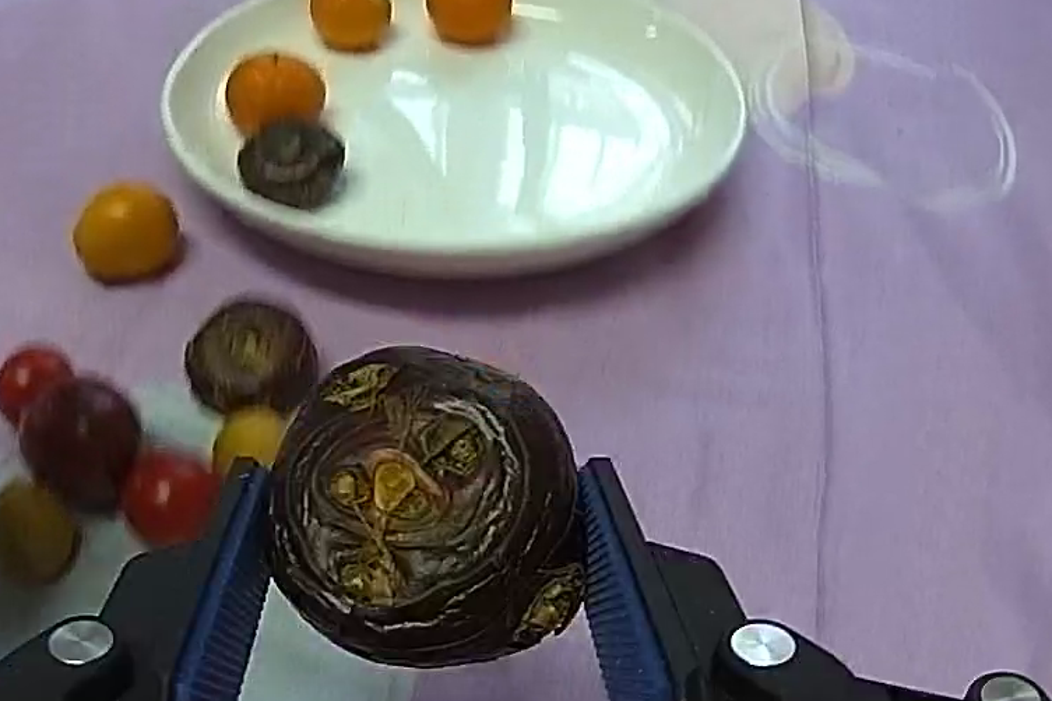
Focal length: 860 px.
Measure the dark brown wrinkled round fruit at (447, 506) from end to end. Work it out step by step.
Real size: about 3.9 cm
Opposite edges: (273, 512), (574, 502)
Size in pixels = sqrt((574 - 273)^2 + (512 - 502)^2) = 301 px
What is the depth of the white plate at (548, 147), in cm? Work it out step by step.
Real size: about 24.6 cm
Opposite edges: (161, 102), (741, 138)
Size in pixels = sqrt((741 - 161)^2 + (138 - 102)^2) = 581 px
Distance = focal length * real size / size in pixels = 860 * 24.6 / 581 = 36.4 cm
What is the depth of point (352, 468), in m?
0.107
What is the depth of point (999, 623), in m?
0.196
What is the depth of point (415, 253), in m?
0.281
